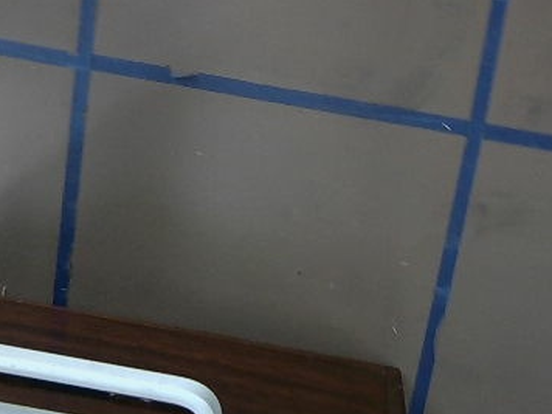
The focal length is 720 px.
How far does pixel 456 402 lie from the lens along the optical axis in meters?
0.455

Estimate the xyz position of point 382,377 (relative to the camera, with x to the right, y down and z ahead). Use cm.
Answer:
(6.5, 10.5, 43.3)

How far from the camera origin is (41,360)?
0.319m

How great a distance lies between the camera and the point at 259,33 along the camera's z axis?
43.6cm

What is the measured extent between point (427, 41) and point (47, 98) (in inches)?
9.28

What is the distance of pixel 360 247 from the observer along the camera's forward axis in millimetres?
448

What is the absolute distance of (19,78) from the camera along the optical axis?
46.3 centimetres

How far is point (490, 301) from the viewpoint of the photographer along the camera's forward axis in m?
0.441

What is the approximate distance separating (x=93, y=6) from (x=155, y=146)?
0.090 meters

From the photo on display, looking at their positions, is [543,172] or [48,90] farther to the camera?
[48,90]

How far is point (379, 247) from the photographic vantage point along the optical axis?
44.6 cm

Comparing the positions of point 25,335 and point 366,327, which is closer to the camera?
point 25,335

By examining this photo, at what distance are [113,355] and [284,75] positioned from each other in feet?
0.626

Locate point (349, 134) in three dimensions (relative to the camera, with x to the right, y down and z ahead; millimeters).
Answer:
(45, -45, 438)

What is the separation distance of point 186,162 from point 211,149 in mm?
18

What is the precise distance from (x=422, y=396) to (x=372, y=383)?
0.182 ft

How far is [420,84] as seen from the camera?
42.6 cm

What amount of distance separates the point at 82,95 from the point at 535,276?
0.303m

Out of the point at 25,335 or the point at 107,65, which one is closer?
the point at 25,335

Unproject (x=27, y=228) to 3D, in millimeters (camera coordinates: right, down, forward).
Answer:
(-159, 14, 479)

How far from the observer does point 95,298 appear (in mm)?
480
